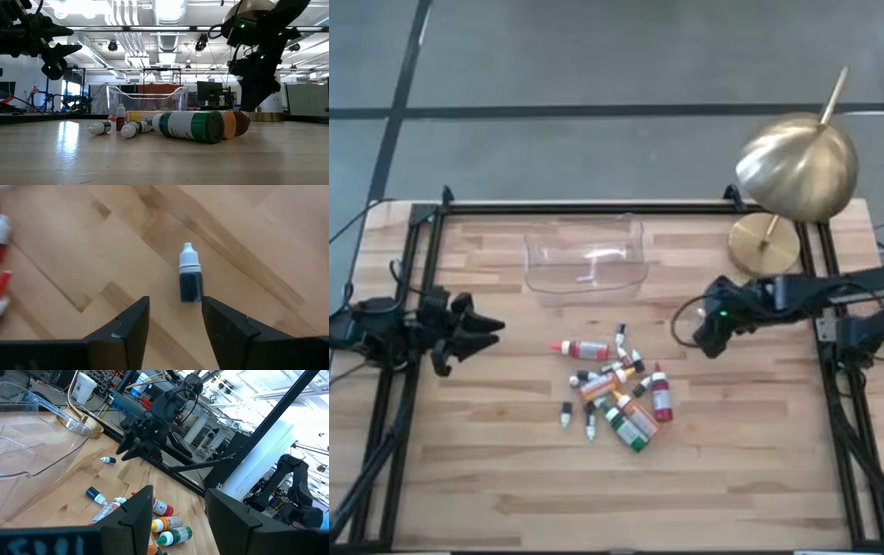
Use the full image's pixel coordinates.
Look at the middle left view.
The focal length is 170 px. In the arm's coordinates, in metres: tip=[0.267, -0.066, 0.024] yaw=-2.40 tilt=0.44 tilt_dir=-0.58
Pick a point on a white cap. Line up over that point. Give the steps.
White cap: pixel (189, 258)
Going straight down, the gripper lands at: (180, 302)
Error right in the picture ≈ 0.007 m
Error up in the picture ≈ 0.036 m
Picture right, in the arm's axes = (cos(yaw), sin(yaw)) = (cos(-2.40), sin(-2.40)) = (-0.737, -0.675)
Picture up, in the arm's axes = (-sin(yaw), cos(yaw)) = (0.675, -0.737)
Move = error right · picture right + error up · picture up = 0.007 · (-0.737, -0.675) + 0.036 · (0.675, -0.737) = (0.019, -0.031) m
Target = tip + move = (0.267, -0.066) + (0.019, -0.031) = (0.286, -0.097) m
Distance to move = √(0.019² + (-0.031)²) = 0.036 m
Lined up before moving (within 0.02 m)? 0.036 ≥ 0.02, so no
